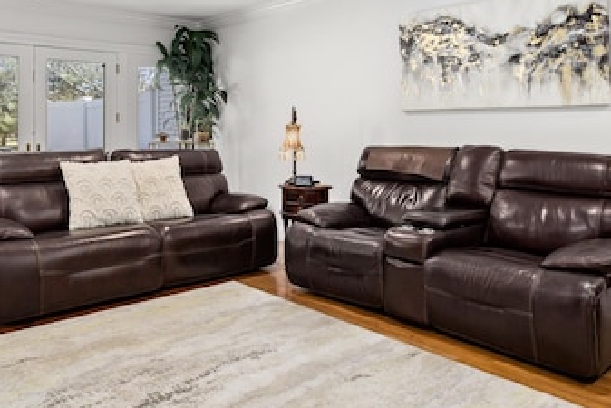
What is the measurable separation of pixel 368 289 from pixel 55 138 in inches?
148

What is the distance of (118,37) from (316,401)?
4773 millimetres

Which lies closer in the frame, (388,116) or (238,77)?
(388,116)

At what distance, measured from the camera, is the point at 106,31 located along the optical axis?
579 cm

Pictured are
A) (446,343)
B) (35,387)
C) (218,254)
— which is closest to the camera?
(35,387)

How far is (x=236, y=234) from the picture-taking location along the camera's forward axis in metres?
4.33

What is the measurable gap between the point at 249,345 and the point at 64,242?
139 cm

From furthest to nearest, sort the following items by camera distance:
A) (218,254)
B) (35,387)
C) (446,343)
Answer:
(218,254)
(446,343)
(35,387)

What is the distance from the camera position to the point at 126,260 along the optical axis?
12.3ft

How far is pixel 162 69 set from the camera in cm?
612

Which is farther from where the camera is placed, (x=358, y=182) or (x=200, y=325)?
(x=358, y=182)

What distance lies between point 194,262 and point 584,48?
294 cm

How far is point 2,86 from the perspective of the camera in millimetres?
5218

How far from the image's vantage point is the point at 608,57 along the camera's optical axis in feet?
11.1

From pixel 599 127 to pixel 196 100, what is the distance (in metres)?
4.03

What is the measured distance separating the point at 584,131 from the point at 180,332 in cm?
275

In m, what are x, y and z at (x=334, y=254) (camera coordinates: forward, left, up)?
(3.72, -0.18, -0.31)

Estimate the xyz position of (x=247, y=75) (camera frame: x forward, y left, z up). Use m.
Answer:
(6.01, 0.63, 1.40)

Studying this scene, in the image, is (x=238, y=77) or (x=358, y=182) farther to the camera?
(x=238, y=77)

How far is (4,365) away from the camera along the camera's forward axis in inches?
111

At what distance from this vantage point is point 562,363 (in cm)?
271

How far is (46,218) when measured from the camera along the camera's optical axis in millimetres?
4008

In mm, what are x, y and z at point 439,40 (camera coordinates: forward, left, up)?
(4194, -1010, 1237)
